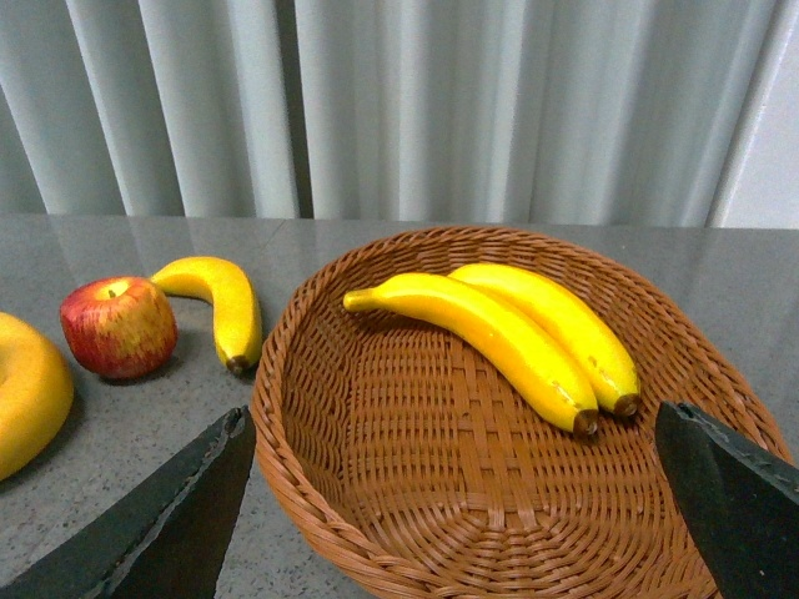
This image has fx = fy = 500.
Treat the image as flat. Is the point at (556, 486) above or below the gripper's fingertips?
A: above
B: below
B
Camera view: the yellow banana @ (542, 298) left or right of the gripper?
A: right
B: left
A
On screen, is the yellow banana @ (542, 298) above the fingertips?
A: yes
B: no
A
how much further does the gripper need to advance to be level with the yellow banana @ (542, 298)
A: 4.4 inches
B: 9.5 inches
B
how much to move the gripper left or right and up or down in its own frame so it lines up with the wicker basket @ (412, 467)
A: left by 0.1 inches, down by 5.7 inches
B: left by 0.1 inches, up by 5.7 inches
A
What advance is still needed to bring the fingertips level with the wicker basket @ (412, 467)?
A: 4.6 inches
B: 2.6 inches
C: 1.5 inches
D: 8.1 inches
A
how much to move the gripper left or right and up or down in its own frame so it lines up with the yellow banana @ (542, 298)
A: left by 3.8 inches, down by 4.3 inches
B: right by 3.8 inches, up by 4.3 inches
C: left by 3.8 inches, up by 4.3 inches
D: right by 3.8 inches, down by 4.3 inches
D
